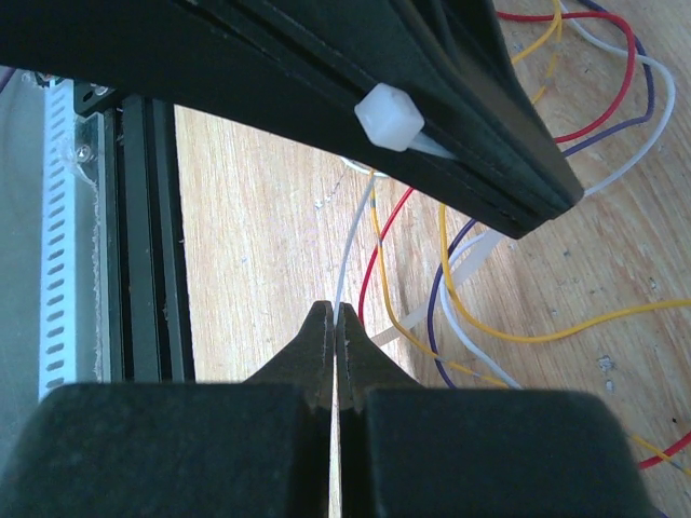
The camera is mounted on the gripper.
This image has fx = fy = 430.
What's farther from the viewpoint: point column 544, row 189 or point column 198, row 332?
It would be point column 198, row 332.
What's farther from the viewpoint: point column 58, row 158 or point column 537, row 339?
It would be point column 58, row 158.
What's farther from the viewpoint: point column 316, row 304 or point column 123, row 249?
It would be point column 123, row 249.
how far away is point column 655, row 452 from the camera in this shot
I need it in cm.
Roughly 13.3 cm from the viewpoint.
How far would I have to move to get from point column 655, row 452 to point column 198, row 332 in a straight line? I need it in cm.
Around 20.2 cm.
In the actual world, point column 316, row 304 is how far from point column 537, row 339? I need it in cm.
Best guess: 8.1 cm.
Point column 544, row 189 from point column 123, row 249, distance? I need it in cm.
About 25.7 cm, straight-line.
